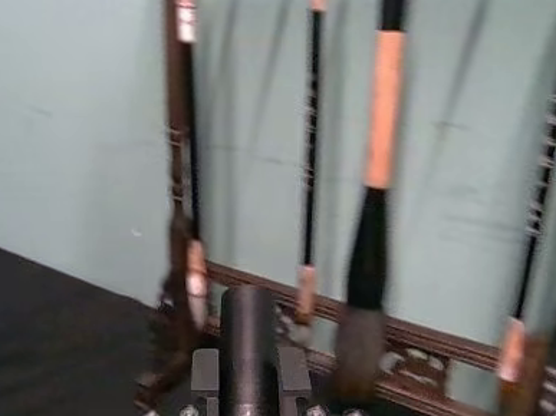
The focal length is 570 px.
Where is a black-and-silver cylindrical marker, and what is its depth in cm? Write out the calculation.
Location: (249, 386)
Endpoints: (220, 383), (278, 383)
Apparent size = 278 - 220 = 58 px
True size ≈ 1.5 cm
Depth = focal length · true size / apparent size = 570 · 1.5 / 58 = 14.7 cm
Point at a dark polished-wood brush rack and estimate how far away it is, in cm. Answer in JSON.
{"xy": [415, 380], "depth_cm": 35.0}
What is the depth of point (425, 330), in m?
0.34
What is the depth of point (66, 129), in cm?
56.1
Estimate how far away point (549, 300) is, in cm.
33.7
